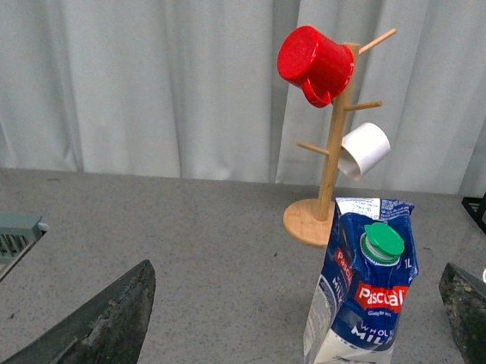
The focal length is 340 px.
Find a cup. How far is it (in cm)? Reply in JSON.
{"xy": [313, 63], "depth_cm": 38.5}
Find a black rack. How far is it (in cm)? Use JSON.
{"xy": [476, 206], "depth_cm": 67.0}
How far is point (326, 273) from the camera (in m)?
0.330
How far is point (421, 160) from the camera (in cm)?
67.9
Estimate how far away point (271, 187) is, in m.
0.692
